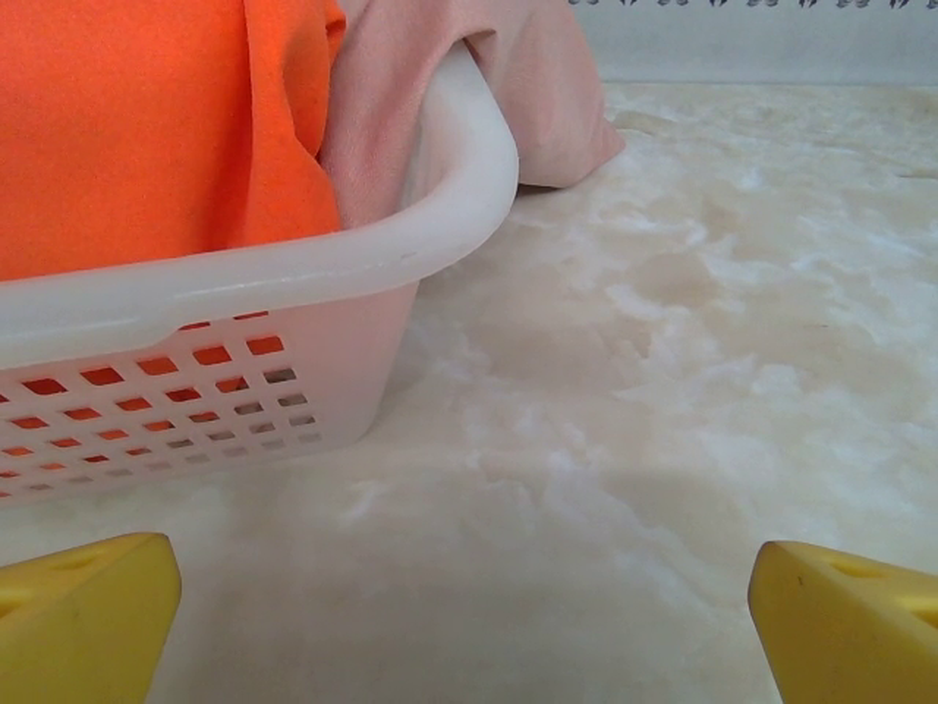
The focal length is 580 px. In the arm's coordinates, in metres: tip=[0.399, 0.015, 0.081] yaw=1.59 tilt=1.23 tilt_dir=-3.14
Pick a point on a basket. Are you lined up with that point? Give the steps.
Basket: pixel (236, 358)
Where the gripper would land, going straight down: (454, 686)
Gap right in the picture ~ -0.046 m
Gap up in the picture ~ 0.040 m
Picture right, in the arm's axes = (cos(yaw), sin(yaw)) = (cos(1.59), sin(1.59)) = (-0.019, 1.000)
Picture up, in the arm's axes = (-sin(yaw), cos(yaw)) = (-1.000, -0.019)
Move = gap right * picture right + gap up * picture up = -0.046 * (-0.019, 1.000) + 0.040 * (-1.000, -0.019) = (-0.039, -0.047) m
Goal = tip + move = (0.399, 0.015) + (-0.039, -0.047) = (0.360, -0.032) m
Length of the move = sqrt((-0.039)**2 + (-0.047)**2) = 0.061 m
Lined up (within 0.02 m)? 0.061 >= 0.02, so no
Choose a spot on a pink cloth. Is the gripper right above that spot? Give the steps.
Pink cloth: pixel (529, 47)
Where the gripper would land, going straight down: (454, 686)
Gap right in the picture ~ 0.023 m
Gap up in the picture ~ 0.186 m
Picture right, in the arm's axes = (cos(yaw), sin(yaw)) = (cos(1.59), sin(1.59)) = (-0.019, 1.000)
Picture up, in the arm's axes = (-sin(yaw), cos(yaw)) = (-1.000, -0.019)
Move = gap right * picture right + gap up * picture up = 0.023 * (-0.019, 1.000) + 0.186 * (-1.000, -0.019) = (-0.186, 0.019) m
Goal = tip + move = (0.399, 0.015) + (-0.186, 0.019) = (0.213, 0.034) m
Length of the move = sqrt((-0.186)**2 + 0.019**2) = 0.187 m
Lined up (within 0.02 m)? 0.187 >= 0.02, so no
